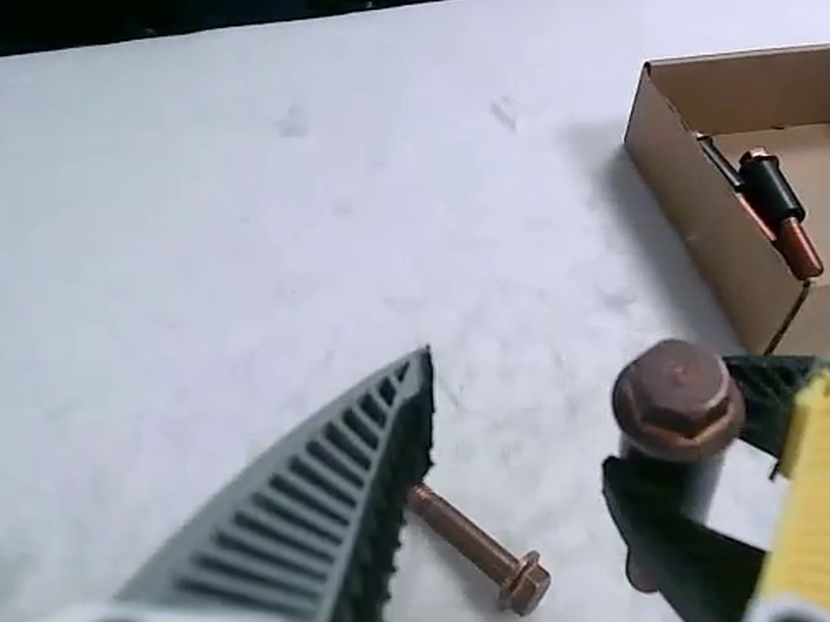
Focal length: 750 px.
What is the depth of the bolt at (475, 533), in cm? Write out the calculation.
Physical span: about 4.0 cm
Edge pixels: (440, 496), (539, 601)
Span in pixels = sqrt((539 - 440)^2 + (601 - 496)^2) = 144 px
Distance from the camera = focal length * physical span / span in pixels = 750 * 4.0 / 144 = 20.8 cm
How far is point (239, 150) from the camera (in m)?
0.323
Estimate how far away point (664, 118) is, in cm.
32.0
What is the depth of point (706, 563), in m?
0.101
